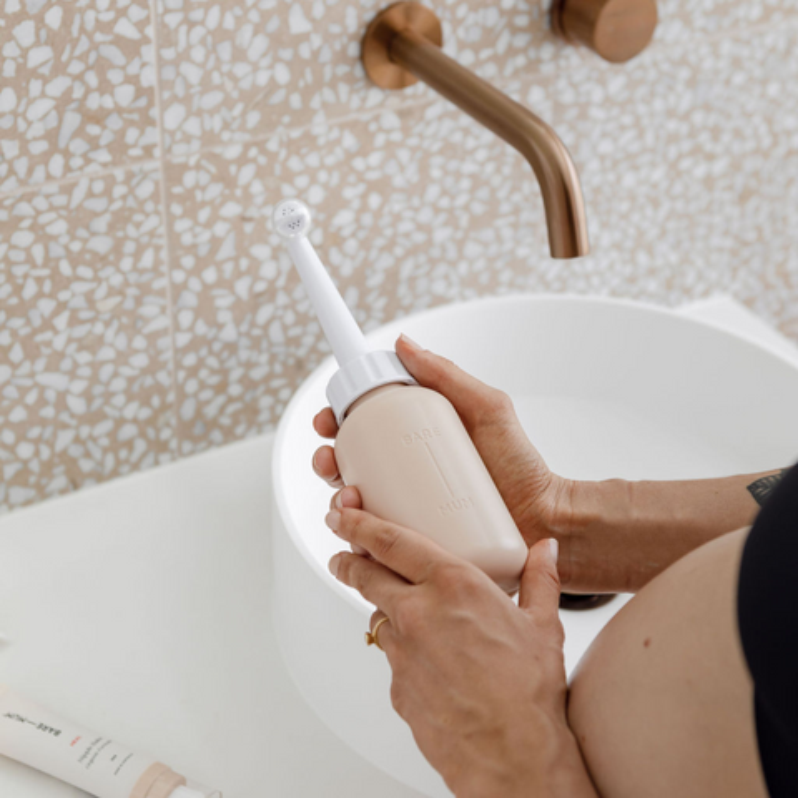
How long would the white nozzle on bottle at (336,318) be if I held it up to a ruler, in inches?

approx. 4.4in

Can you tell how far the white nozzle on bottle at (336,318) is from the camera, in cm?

approx. 77.1cm

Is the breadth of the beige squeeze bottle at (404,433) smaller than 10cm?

yes

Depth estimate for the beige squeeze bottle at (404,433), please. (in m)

approx. 0.697m

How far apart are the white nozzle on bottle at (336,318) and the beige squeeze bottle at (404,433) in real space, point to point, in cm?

approx. 10.3cm

